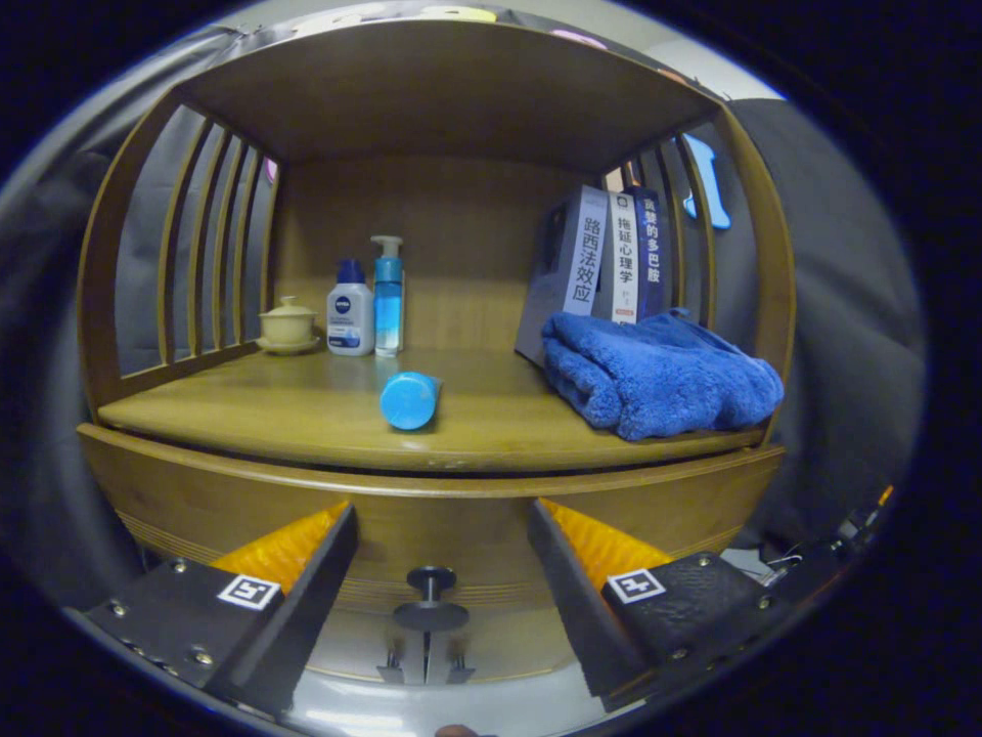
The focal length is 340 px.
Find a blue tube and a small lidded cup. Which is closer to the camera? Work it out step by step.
Blue tube: at (410, 400), depth ≈ 18.9 cm
Small lidded cup: at (288, 322), depth ≈ 40.2 cm
Compare the depths: 18.9 < 40.2
Closer to the camera: blue tube
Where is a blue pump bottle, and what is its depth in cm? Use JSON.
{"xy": [388, 297], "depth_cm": 42.8}
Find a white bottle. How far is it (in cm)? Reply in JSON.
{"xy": [349, 319], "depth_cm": 41.8}
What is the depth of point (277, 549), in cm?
9.5
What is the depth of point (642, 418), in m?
0.172
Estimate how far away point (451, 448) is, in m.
0.173
